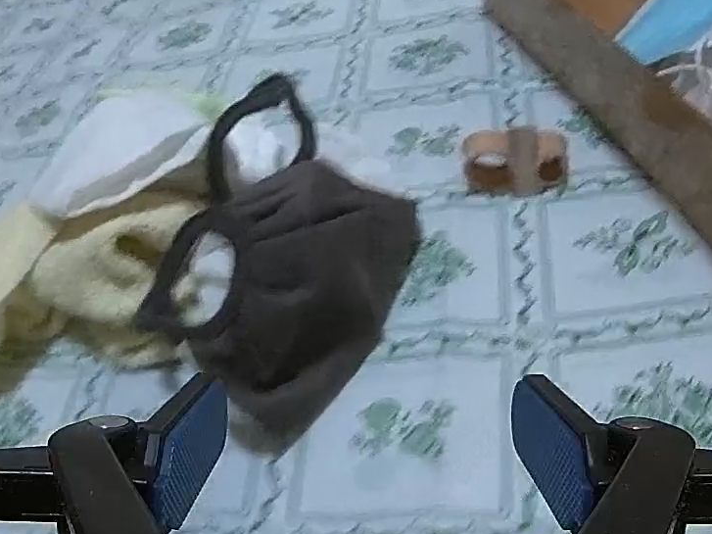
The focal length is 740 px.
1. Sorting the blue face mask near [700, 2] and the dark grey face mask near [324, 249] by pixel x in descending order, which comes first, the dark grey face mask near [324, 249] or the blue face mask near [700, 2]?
the blue face mask
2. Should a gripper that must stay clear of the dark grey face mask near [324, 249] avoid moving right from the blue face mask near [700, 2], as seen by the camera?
no
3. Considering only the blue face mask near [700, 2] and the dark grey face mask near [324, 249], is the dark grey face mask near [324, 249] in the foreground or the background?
the foreground
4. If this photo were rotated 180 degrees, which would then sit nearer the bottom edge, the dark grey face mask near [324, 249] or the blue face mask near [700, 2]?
the blue face mask
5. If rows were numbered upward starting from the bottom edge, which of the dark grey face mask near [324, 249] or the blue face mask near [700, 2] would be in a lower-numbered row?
the dark grey face mask
